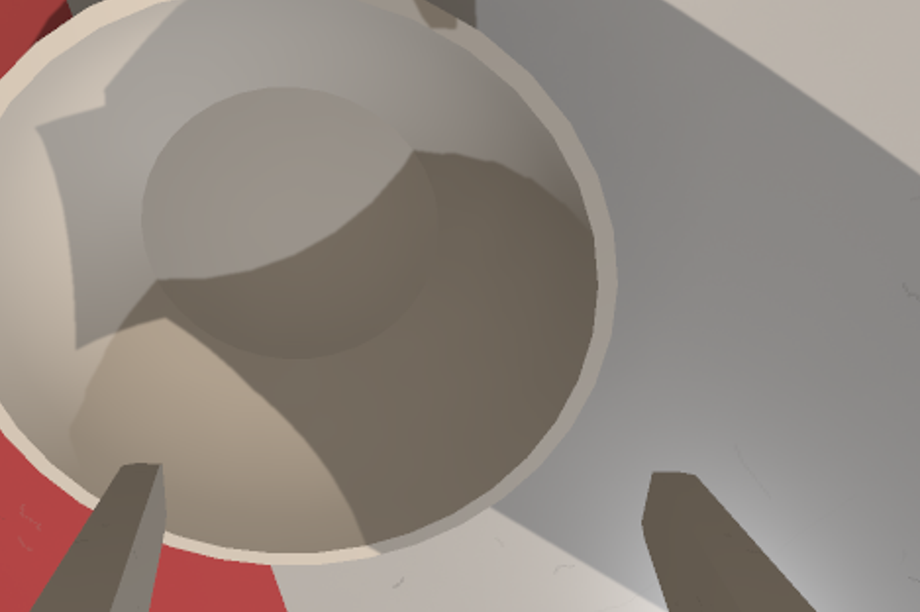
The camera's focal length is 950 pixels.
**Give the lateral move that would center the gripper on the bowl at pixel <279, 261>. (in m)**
left: 0.020

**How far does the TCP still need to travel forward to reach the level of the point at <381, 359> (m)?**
0.068

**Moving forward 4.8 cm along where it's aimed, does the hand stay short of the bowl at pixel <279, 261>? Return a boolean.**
true

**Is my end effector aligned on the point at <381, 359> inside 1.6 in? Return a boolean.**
true

